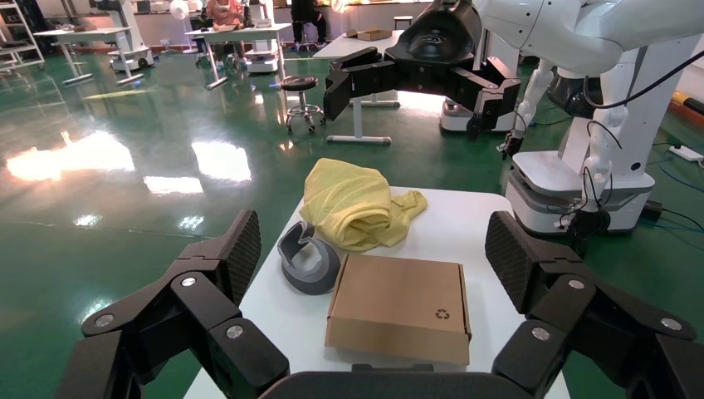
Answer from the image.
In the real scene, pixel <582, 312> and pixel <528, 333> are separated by 21 millimetres, point to point.
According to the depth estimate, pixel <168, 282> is 109 millimetres from the camera.
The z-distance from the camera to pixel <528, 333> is 84 millimetres.
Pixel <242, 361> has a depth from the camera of 79 millimetres.
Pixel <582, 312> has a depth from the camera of 93 millimetres.
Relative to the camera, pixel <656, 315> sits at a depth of 95 millimetres.
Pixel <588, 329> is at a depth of 100 millimetres.
